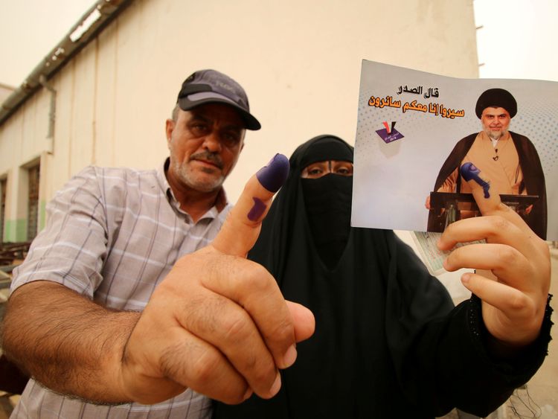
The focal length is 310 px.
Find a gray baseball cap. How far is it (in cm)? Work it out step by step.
Location: (216, 94)
Endpoints: (184, 82), (261, 126)
Span in the image = √((261 - 184)² + (126 - 82)²) = 89 px
Real span ≈ 21.0 cm
Depth = focal length × real span / span in the image = 310 × 21.0 / 89 = 73.1 cm
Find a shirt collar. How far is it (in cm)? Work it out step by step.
Location: (176, 205)
Endpoints: (157, 178), (220, 211)
Span in the image = √((220 - 157)² + (211 - 178)²) = 71 px
Real span ≈ 16.6 cm
Depth = focal length × real span / span in the image = 310 × 16.6 / 71 = 72.5 cm
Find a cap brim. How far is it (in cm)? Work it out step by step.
Location: (218, 99)
Endpoints: (180, 97), (260, 124)
Span in the image = √((260 - 180)² + (124 - 97)²) = 84 px
Real span ≈ 19.3 cm
Depth = focal length × real span / span in the image = 310 × 19.3 / 84 = 71.2 cm
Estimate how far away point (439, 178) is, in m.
0.413
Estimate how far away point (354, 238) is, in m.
0.721
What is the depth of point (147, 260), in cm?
61.5
